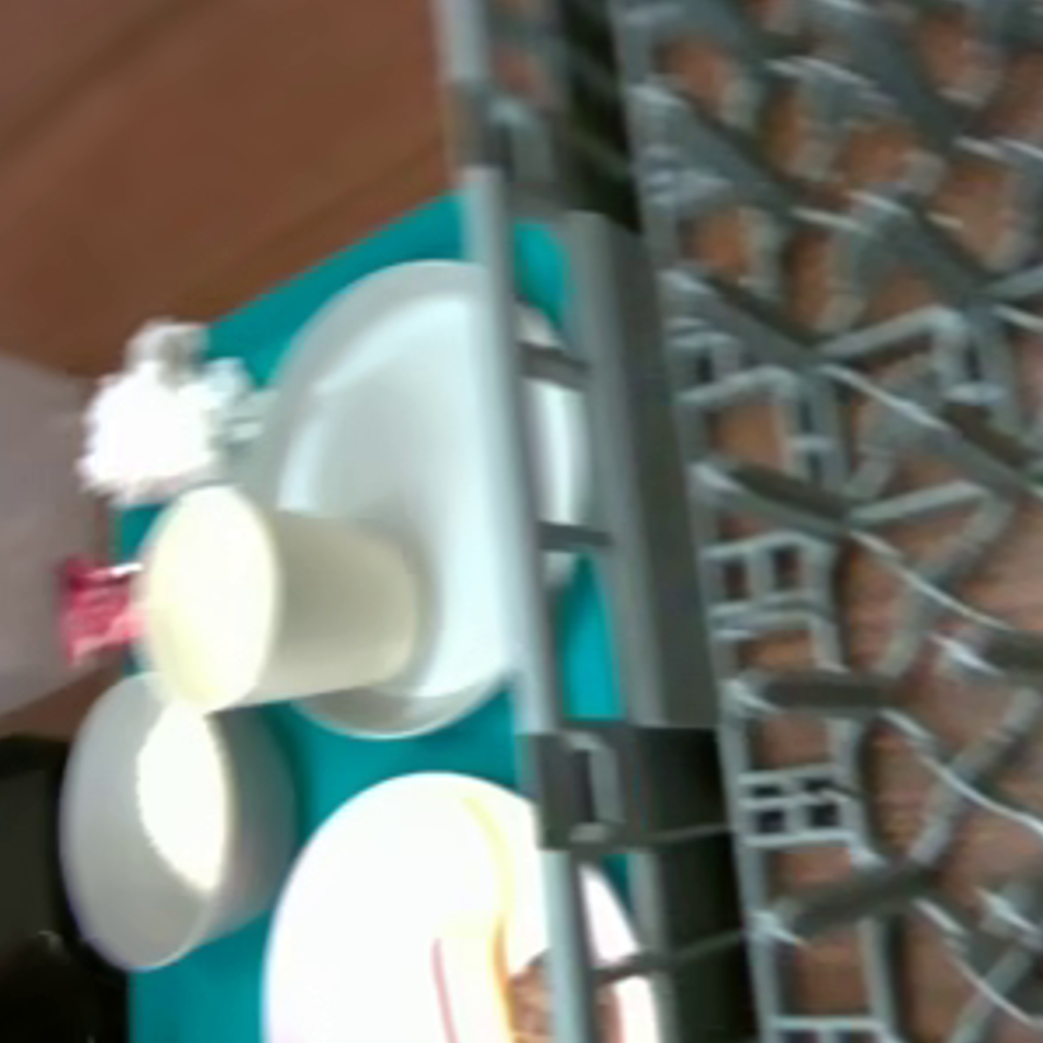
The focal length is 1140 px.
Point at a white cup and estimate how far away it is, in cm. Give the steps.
Pixel: (281, 600)
Edge pixels: (138, 600), (418, 600)
Size in the image = 418 − 138 = 280 px
True size ≈ 10.0 cm
Depth = focal length × true size ÷ size in the image = 1140 × 10.0 ÷ 280 = 40.7 cm
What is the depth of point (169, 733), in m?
0.51
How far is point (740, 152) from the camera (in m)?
0.33
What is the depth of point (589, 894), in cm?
30.2
